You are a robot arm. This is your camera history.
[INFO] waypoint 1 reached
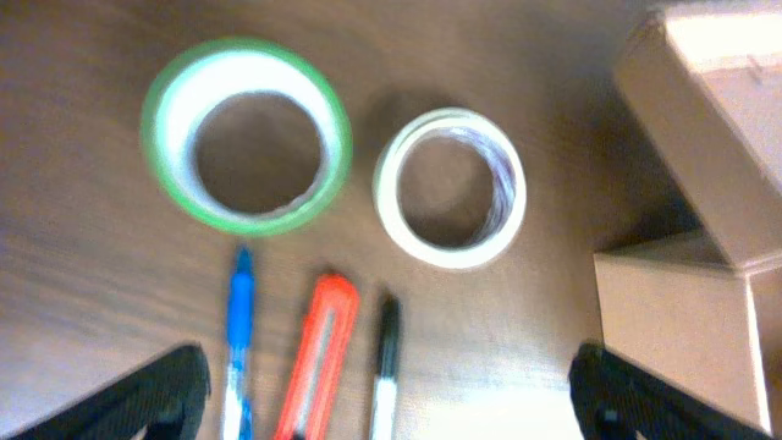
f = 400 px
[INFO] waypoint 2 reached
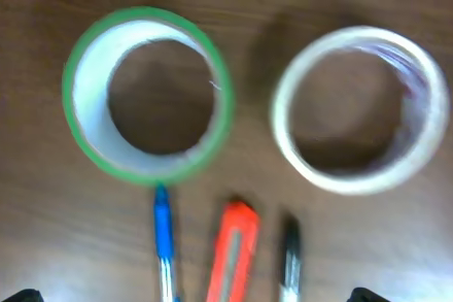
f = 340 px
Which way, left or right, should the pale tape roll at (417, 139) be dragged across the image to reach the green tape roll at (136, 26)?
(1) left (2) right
1
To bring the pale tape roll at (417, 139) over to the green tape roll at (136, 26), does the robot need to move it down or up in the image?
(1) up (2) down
1
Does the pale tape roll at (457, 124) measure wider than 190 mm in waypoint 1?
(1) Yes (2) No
2
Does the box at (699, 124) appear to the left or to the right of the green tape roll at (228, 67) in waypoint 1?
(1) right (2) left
1
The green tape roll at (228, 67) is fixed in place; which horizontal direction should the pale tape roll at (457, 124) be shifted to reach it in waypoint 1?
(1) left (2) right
1
